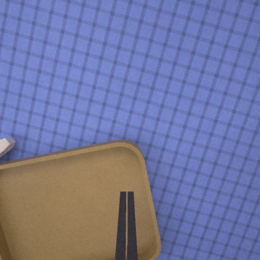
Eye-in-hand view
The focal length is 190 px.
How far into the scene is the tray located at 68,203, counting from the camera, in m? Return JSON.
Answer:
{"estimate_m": 0.172}
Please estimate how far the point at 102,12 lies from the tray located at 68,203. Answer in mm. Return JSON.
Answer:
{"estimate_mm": 166}
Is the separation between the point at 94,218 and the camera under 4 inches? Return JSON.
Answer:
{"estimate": false}
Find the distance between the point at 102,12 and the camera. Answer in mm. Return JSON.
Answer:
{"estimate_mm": 152}
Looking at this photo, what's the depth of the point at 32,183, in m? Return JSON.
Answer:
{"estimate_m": 0.170}
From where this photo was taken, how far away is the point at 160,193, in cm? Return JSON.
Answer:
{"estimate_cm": 17.2}
